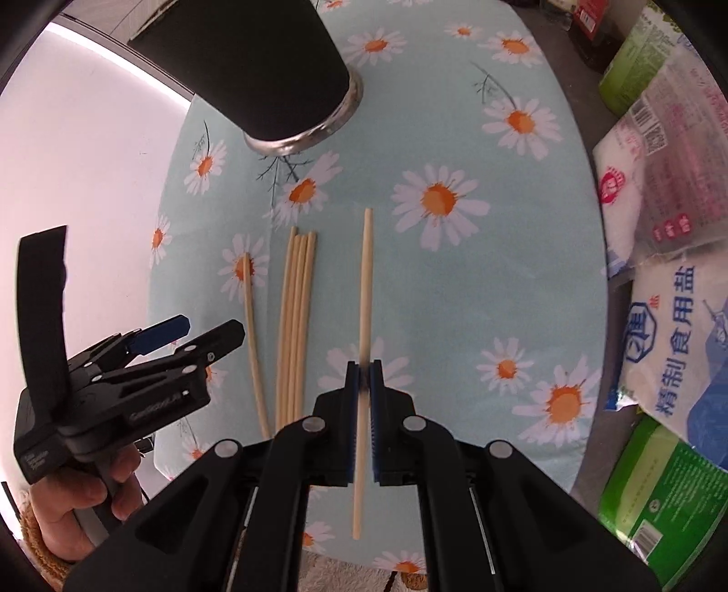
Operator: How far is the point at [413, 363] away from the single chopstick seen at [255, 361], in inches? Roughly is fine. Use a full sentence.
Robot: The distance from the point at [413, 363] to the single chopstick seen at [255, 361] is 5 inches.
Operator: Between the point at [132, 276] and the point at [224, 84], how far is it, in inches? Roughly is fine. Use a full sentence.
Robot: The Euclidean distance from the point at [224, 84] to the point at [132, 276] measures 55 inches.
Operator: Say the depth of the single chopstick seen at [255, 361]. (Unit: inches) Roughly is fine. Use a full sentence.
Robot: Measured from the camera, the single chopstick seen at [255, 361] is 8 inches away.
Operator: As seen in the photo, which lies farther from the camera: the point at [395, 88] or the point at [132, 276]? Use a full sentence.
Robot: Of the two, the point at [395, 88] and the point at [132, 276], the farther is the point at [132, 276].
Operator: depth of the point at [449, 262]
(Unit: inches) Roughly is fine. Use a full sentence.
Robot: From where the picture was taken, the point at [449, 262] is about 7 inches away.
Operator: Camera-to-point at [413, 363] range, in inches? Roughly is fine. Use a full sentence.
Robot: From the look of it, the point at [413, 363] is 7 inches from the camera.
